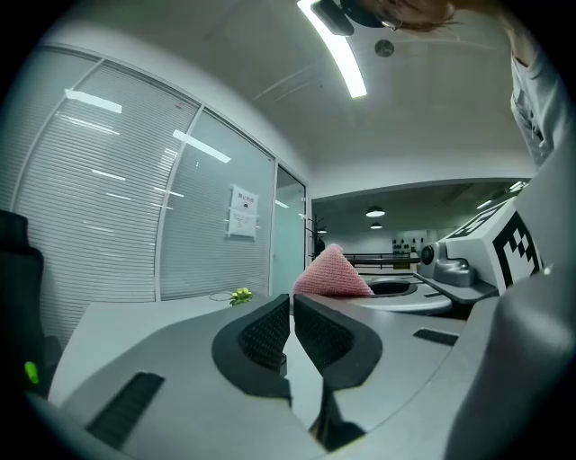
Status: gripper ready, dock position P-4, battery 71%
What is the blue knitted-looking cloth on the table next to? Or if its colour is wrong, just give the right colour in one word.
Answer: Pink
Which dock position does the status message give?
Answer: P-4
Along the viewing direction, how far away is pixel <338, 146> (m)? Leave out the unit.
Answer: 2.39
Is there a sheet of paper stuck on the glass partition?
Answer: Yes, there is.
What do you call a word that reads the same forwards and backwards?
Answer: A palindrome
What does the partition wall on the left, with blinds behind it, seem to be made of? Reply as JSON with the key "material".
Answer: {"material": "glass"}
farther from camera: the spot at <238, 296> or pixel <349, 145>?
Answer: pixel <349, 145>
